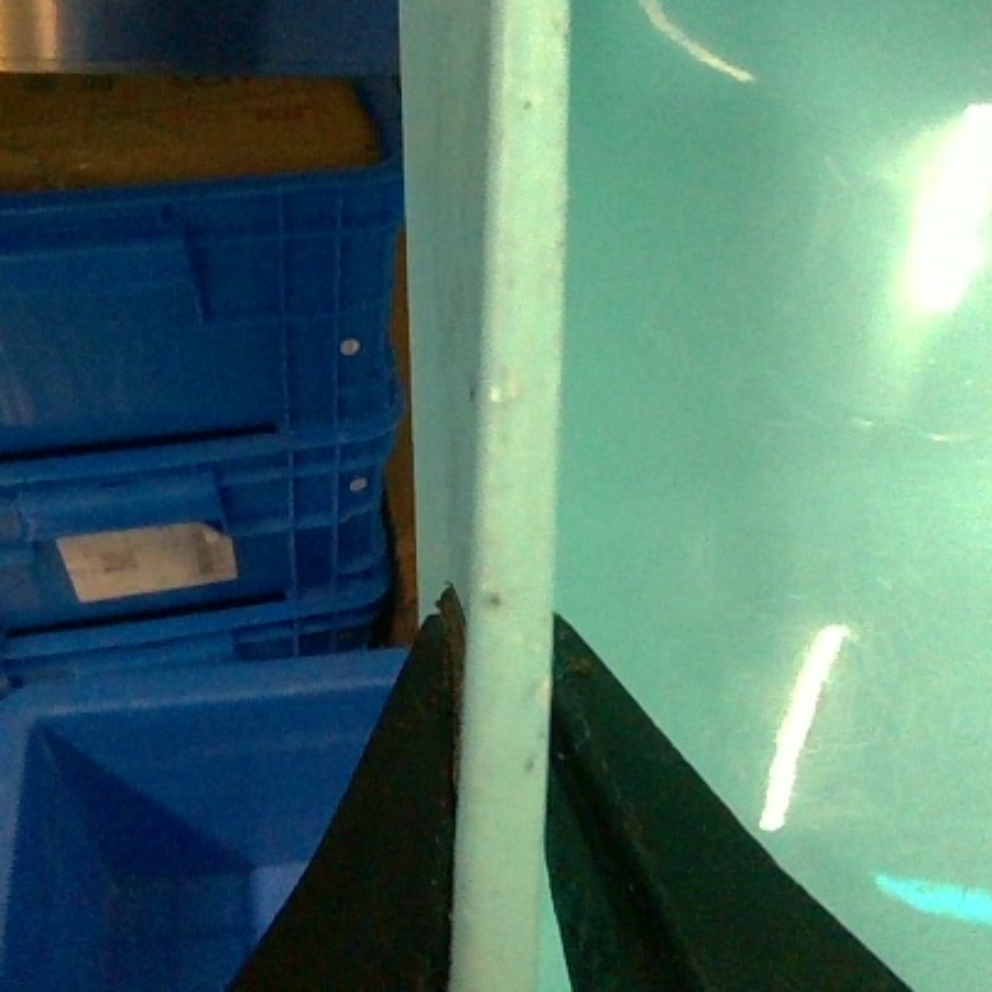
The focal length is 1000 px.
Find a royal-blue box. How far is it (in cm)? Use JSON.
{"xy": [177, 799], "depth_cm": 45.4}
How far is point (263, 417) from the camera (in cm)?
52.0
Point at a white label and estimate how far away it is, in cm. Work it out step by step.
Location: (143, 557)
Edge pixels: (65, 571), (230, 548)
Apparent size = √((230 - 65)² + (571 - 548)²) = 167 px
Actual size ≈ 9.2 cm
Distance = focal length · actual size / apparent size = 1000 · 9.2 / 167 = 55.1 cm
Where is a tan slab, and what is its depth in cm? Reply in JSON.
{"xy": [33, 135], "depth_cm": 44.4}
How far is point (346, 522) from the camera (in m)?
0.588
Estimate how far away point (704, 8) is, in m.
0.168
